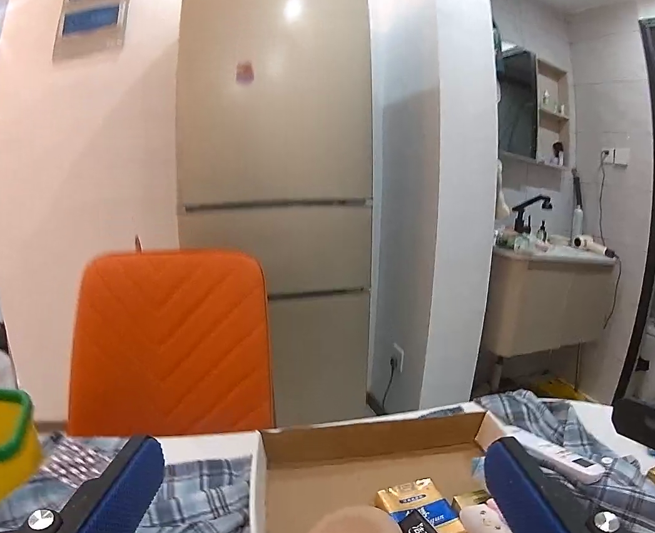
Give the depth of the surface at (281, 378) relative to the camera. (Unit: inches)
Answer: Roughly 42.0 inches
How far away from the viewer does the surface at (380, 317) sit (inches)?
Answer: Roughly 65.4 inches
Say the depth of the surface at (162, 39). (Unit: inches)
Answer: Roughly 48.5 inches
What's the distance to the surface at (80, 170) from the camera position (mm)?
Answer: Roughly 1249 millimetres
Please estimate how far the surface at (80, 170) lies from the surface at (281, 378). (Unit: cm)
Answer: Roughly 111.3 centimetres
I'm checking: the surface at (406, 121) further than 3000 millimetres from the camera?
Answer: No
